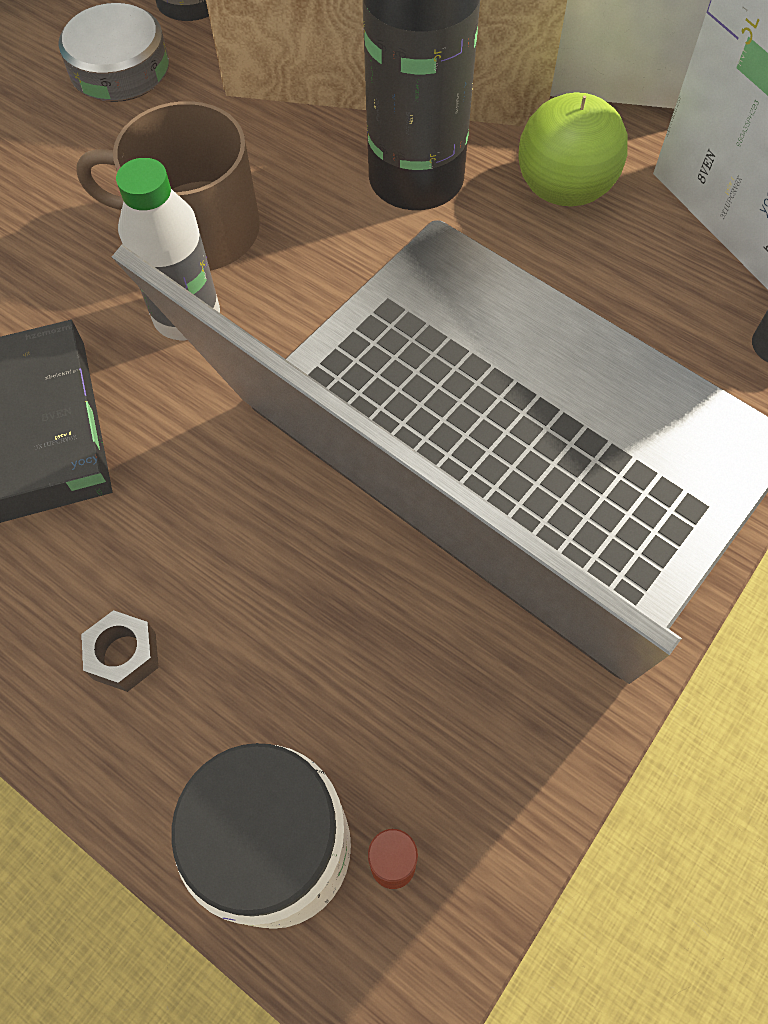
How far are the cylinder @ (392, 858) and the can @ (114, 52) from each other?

~65.4 centimetres

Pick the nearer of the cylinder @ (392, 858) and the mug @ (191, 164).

The cylinder

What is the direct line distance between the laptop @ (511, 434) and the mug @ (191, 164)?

~33.2 centimetres

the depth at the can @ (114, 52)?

~72.5 centimetres

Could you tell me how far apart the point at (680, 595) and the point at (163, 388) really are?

~36.8 centimetres

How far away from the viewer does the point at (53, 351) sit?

~60.2 centimetres

